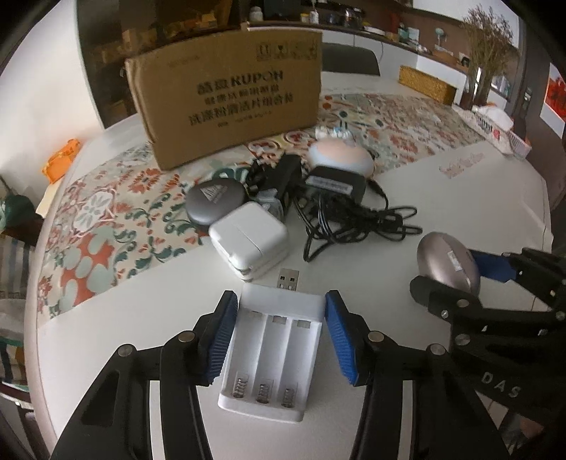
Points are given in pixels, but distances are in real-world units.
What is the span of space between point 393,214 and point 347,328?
13.1 cm

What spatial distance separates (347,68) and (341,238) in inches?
36.26

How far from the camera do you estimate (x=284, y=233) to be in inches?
5.57

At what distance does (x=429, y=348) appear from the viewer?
61 millimetres

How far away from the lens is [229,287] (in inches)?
5.86

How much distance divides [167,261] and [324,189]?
0.139m

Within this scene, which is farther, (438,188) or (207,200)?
(438,188)

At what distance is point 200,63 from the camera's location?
15.2cm

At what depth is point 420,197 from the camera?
0.204 meters

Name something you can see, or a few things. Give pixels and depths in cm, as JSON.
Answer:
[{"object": "dark round case", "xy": [214, 202], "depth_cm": 16.2}, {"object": "white three-slot battery charger", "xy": [272, 354], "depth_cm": 10.7}, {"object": "white power adapter", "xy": [248, 241], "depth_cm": 13.7}, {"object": "cardboard box", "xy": [230, 96], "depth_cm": 19.9}]

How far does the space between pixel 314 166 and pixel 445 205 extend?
0.537 ft

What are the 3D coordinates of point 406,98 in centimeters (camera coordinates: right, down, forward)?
(40.0, -45.2, 49.4)

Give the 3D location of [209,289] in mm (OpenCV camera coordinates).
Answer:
(-51, 35, 148)

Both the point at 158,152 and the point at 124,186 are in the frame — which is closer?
the point at 158,152

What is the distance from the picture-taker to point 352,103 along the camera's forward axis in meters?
0.383

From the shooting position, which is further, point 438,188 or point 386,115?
point 386,115

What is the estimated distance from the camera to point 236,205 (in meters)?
0.164

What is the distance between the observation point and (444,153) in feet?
0.906
